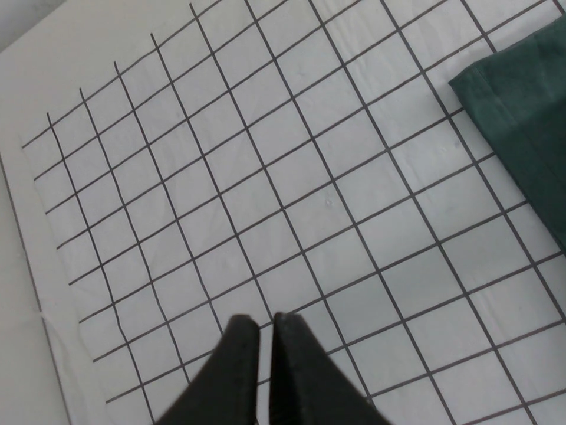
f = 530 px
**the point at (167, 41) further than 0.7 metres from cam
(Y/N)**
N

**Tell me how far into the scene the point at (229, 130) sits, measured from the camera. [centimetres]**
roughly 46.7 centimetres

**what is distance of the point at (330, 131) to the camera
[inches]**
roughly 16.9 inches

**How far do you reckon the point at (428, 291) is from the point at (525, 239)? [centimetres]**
roughly 7.2 centimetres

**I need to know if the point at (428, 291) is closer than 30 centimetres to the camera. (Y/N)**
N

